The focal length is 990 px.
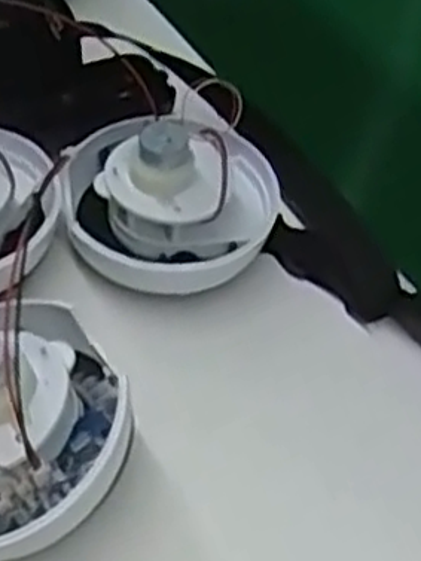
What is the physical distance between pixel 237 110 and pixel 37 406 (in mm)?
188

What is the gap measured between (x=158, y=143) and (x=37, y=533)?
0.588 feet

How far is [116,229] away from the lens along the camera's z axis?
0.481 metres

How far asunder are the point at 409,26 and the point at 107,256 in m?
0.546

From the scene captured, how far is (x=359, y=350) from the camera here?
486 mm

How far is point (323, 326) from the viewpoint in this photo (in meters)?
0.494

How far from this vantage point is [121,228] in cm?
48.0

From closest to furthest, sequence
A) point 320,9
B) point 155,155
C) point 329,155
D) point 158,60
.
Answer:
point 155,155, point 158,60, point 320,9, point 329,155

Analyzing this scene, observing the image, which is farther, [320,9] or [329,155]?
[329,155]

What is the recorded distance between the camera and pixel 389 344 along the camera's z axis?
0.482m

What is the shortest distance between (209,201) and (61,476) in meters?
0.148

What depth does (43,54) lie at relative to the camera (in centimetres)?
54.9

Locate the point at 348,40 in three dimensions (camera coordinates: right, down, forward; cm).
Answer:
(12.4, -21.4, 86.9)

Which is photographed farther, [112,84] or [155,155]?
[112,84]

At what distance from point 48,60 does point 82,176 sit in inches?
3.42

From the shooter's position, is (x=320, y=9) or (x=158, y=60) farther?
(x=320, y=9)

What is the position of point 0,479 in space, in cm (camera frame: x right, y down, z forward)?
(-7.7, 7.3, 37.3)

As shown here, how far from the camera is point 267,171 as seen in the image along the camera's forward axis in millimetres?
495

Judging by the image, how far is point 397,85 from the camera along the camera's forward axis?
89.7cm

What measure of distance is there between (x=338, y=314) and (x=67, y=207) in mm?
143

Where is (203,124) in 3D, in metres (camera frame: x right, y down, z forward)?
(-0.004, -0.080, 0.504)

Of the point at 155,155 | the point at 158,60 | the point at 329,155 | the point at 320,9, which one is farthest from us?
the point at 329,155

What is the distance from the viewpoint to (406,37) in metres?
0.902
